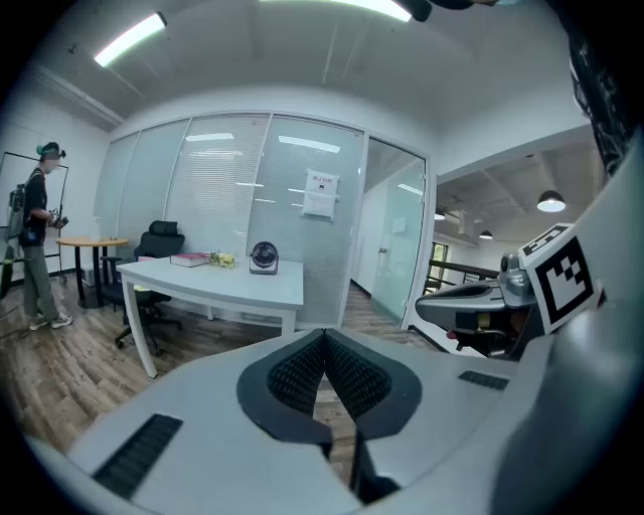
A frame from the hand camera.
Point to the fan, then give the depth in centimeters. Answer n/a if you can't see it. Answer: (264, 258), 87 cm
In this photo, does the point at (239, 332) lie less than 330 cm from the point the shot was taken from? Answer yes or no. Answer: yes
